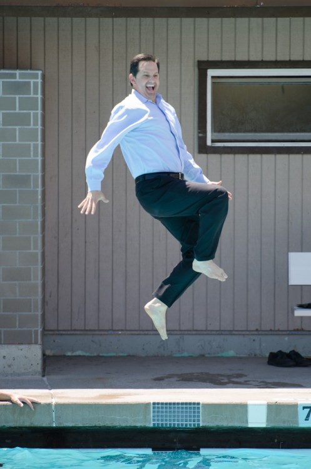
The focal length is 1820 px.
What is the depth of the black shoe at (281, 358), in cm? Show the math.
Opposite edges: (267, 362), (295, 363)
Physical size across the view: about 27.2 cm
Size in the image = sqrt((295 - 267)^2 + (363 - 362)^2) = 28 px
Depth = focal length * physical size / size in the image = 1820 * 27.2 / 28 = 1768.0 cm
